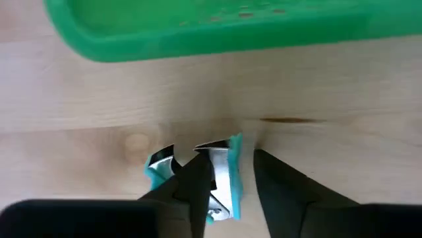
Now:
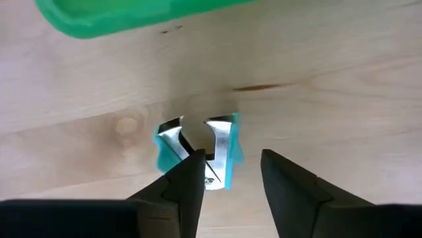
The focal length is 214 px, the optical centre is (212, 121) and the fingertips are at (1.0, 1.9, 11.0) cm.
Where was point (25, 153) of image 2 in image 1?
[25, 156]
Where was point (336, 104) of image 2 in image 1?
[379, 148]
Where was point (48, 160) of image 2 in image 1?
[49, 165]
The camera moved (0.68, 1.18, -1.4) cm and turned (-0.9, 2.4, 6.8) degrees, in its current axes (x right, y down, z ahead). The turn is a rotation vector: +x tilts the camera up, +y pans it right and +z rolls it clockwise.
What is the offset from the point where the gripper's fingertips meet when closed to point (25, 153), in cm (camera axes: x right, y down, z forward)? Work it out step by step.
Match in image 1: (25, 156)
Lens distortion: small
Corrected for the turn = (25, 156) rotated by (0.9, -2.4, -6.8) degrees = (15, 177)
Shift in y = 177 - 153 = 24 px
Pixels from centre = 177 - 121 = 56 px
Depth = (focal length × move down - pixels from centre × move ahead) / shift = (214 × 1.18 - 56 × (-1.4)) / 24 = (252.52 - (-78.4)) / 24 = 330.92 / 24 = 13.8 cm
Right of the camera ≈ -12.3 cm
Down from the camera ≈ 2.1 cm
From the fingertips = (right, down, depth) - fingertips = (-12.3, 2.1, 13.8) - (1.0, 1.9, 11.0) = (-13.3, 0.2, 2.8) cm
Between the fingers? no
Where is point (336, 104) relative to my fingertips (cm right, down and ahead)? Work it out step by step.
Match in image 1: (379, 148)
Lens distortion: small
Corrected for the turn = (379, 148) rotated by (0.9, -2.4, -6.8) degrees = (367, 125)
Shift in x = 367 - 336 = 31 px
Pixels from centre = 367 - 212 = 155 px
Depth = (focal length × move right - pixels from centre × move ahead) / shift = (214 × 0.68 - 155 × (-1.4)) / 31 = (145.52 - (-217)) / 31 = 362.52 / 31 = 11.7 cm
Right of the camera = (x - centre x) × depth / focal length = (336 - 212) × 11.7 / 214 = 6.8 cm
Down from the camera = (y - centre y) × depth / focal length = (104 - 121) × 11.7 / 214 = -0.9 cm
From the fingertips = (right, down, depth) - fingertips = (6.8, -0.9, 11.7) - (1.0, 1.9, 11.0) = (5.8, -2.8, 0.7) cm
Between the fingers? no
